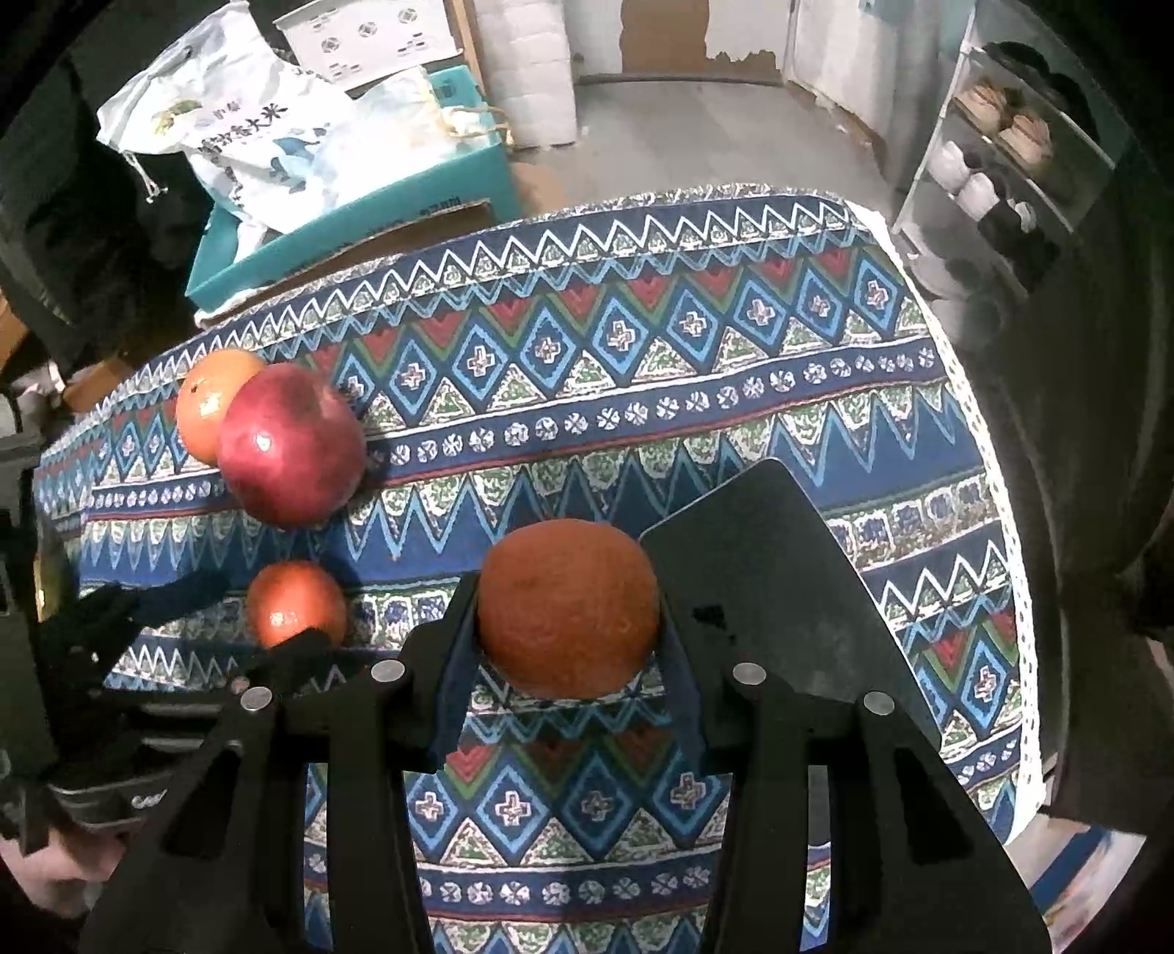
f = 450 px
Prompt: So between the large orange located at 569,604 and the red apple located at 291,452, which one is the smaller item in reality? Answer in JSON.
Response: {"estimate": "large orange"}

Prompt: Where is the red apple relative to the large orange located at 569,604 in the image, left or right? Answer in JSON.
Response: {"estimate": "left"}

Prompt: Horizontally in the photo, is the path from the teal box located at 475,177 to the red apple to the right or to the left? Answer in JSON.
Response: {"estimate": "left"}

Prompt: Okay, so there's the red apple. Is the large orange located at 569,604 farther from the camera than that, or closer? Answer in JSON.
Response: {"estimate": "closer"}

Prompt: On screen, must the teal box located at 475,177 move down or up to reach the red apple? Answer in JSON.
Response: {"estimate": "down"}

